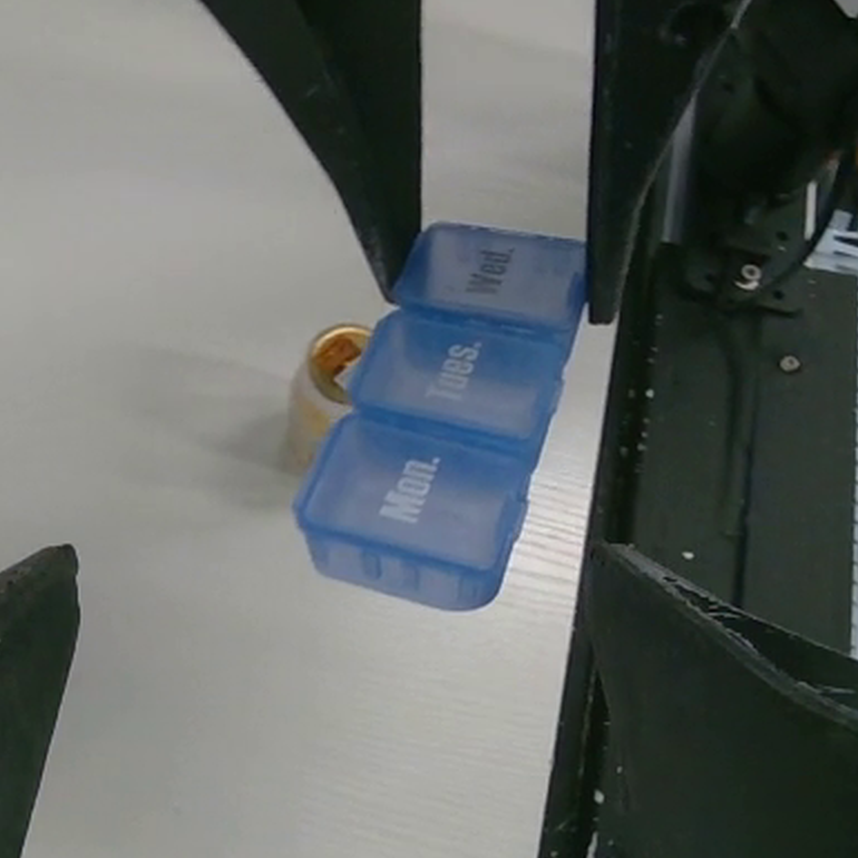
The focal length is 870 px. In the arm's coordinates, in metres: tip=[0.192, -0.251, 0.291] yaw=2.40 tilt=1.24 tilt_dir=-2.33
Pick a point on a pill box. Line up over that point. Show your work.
Pill box: pixel (406, 511)
Spot straight below the gripper: (326, 595)
Gap right in the image ≈ 0.015 m
Gap up in the image ≈ 0.014 m
Image right, in the arm's axes = (cos(yaw), sin(yaw)) = (cos(2.40), sin(2.40)) = (-0.737, 0.675)
Image up, in the arm's axes = (-sin(yaw), cos(yaw)) = (-0.675, -0.737)
Move = gap right × image right + gap up × image up = 0.015 × (-0.737, 0.675) + 0.014 × (-0.675, -0.737) = (-0.021, 0.000) m
Target = tip + move = (0.192, -0.251) + (-0.021, 0.000) = (0.171, -0.251) m
Distance to move = √((-0.021)² + 0.000²) = 0.021 m
Already lined up (within 0.02 m)? 0.021 ≥ 0.02, so no
